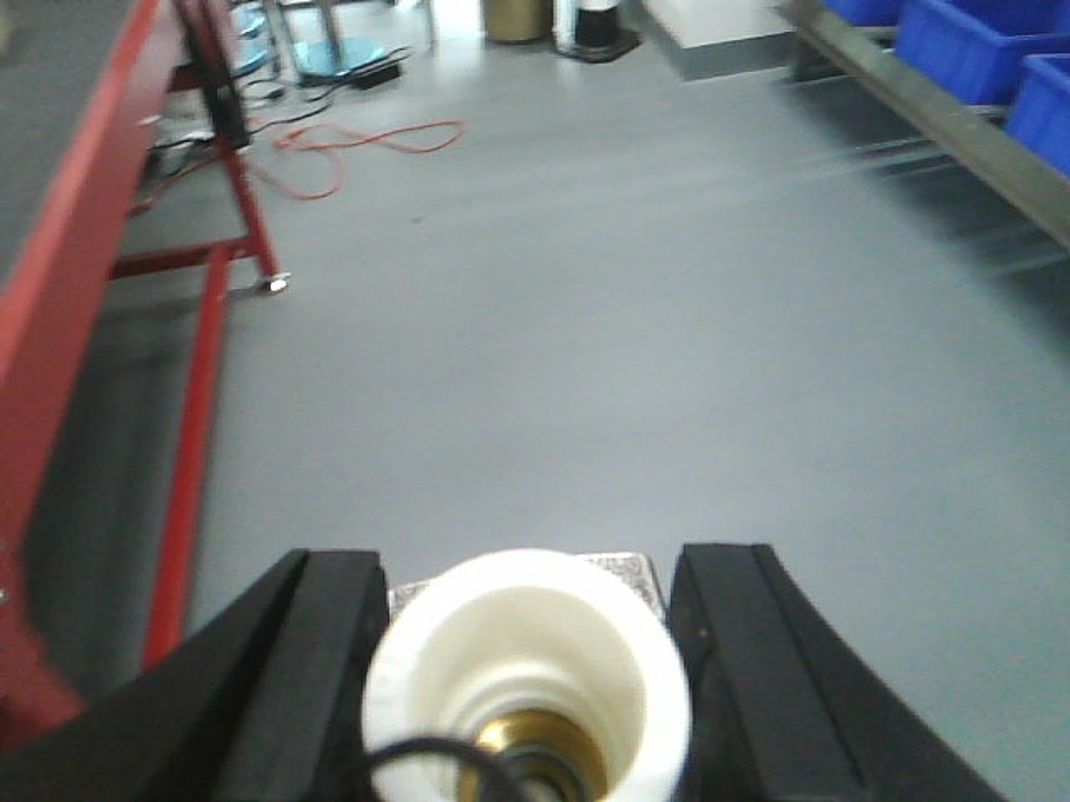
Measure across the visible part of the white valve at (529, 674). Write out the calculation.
True span ≈ 4.0 cm
Opposite edges: (372, 665), (687, 684)
Span in pixels = sqrt((687 - 372)^2 + (684 - 665)^2) = 316 px
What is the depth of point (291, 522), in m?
1.486
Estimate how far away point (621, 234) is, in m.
2.023
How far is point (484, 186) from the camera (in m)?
2.217
